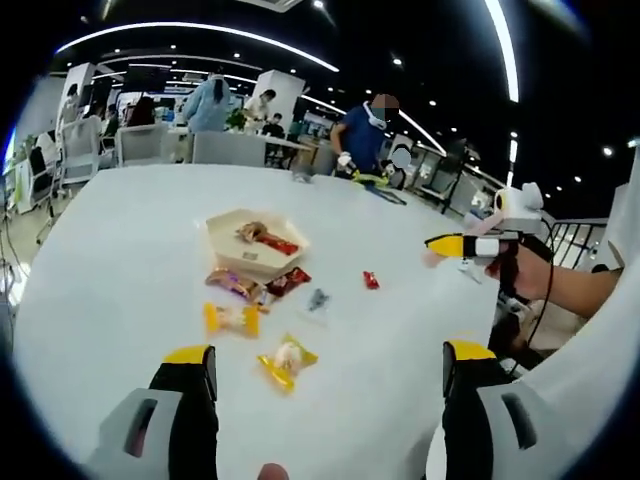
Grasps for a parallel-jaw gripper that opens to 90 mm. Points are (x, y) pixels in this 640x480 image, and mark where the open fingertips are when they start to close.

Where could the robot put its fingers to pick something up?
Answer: [[305, 295], [329, 308]]

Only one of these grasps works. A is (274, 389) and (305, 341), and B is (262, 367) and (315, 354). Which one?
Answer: A

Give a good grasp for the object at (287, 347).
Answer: [[270, 346], [310, 375]]

